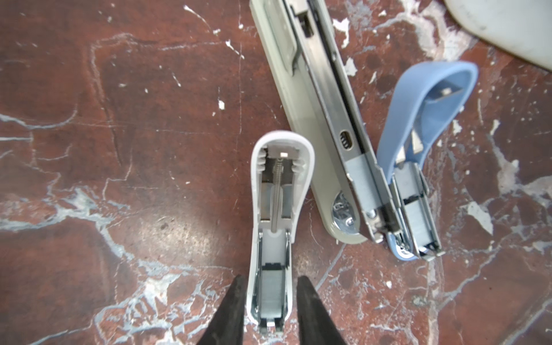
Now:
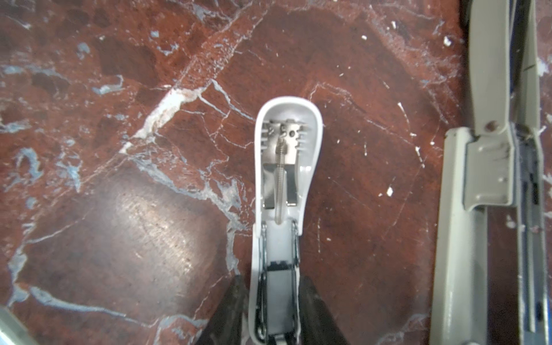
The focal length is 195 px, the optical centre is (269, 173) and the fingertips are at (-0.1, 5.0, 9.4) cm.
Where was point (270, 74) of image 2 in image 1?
[41, 70]
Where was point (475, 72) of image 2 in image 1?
out of view
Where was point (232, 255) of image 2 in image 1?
[115, 245]
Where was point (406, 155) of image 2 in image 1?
[219, 58]
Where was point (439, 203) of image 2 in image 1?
[274, 83]
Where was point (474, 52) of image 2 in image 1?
out of view
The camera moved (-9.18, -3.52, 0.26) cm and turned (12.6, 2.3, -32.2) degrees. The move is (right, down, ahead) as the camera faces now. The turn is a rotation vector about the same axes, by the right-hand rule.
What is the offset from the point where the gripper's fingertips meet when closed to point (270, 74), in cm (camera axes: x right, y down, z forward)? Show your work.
In image 1: (41, 70)
Lens distortion: small
Without the rotation = (41, 70) rotated by (-12.6, -2.3, 32.2) degrees = (128, 22)
Disparity in x = 128 - 270 = -142 px
Pixels from centre = 128 - 269 = -141 px
Depth = (focal length × move right - pixels from centre × move ahead) / disparity = (195 × (-9.18) - (-141) × 0.26) / (-142) = (-1790.1 - (-36.66)) / (-142) = -1753.44 / (-142) = 12.3 cm
Right of the camera ≈ 0.1 cm
Down from the camera ≈ -5.9 cm
Offset = (right, down, depth) - fingertips = (0.1, -5.9, 12.3) - (-0.1, 5.0, 9.4) = (0.2, -10.9, 2.9) cm
Would closing now pinch that exact spot? no
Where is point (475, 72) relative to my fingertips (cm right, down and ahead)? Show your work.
In image 1: out of view, so can't triangulate
Depth by eye ≈ 12.4 cm
Right of the camera ≈ 13.2 cm
Down from the camera ≈ -6.0 cm
Offset = (right, down, depth) - fingertips = (13.2, -6.0, 12.4) - (-0.1, 5.0, 9.4) = (13.3, -11.0, 3.0) cm
Would closing now pinch that exact spot? no
